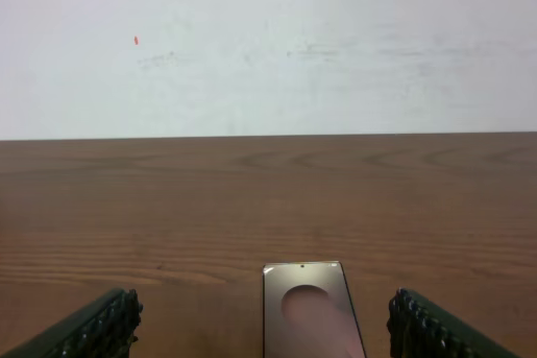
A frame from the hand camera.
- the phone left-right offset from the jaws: 4.0 cm to the right
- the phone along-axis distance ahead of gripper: 11.6 cm
